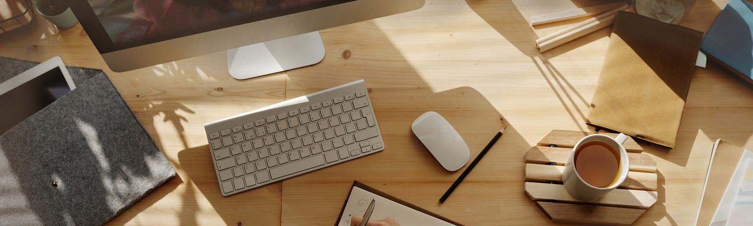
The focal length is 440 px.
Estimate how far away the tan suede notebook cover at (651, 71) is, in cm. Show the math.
Edge pixels: (661, 21), (630, 136)
True span parallel to the image plane ≈ 20.5 cm
Span in the image = √((661 - 630)² + (136 - 21)²) = 119 px
Distance from the camera = focal length × true span / span in the image = 440 × 20.5 / 119 = 75.8 cm
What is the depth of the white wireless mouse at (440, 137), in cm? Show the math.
Edge pixels: (420, 114), (465, 165)
True span parallel to the image plane ≈ 11.0 cm
Span in the image = √((465 - 420)² + (165 - 114)²) = 68 px
Distance from the camera = focal length × true span / span in the image = 440 × 11.0 / 68 = 71.2 cm
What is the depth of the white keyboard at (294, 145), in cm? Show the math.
Edge pixels: (213, 161), (374, 113)
True span parallel to the image plane ≈ 27.5 cm
Span in the image = √((374 - 213)² + (161 - 113)²) = 168 px
Distance from the camera = focal length × true span / span in the image = 440 × 27.5 / 168 = 72.0 cm
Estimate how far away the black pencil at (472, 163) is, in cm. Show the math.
Edge pixels: (505, 121), (441, 203)
True span parallel to the image plane ≈ 16.8 cm
Span in the image = √((505 - 441)² + (203 - 121)²) = 104 px
Distance from the camera = focal length × true span / span in the image = 440 × 16.8 / 104 = 71.1 cm
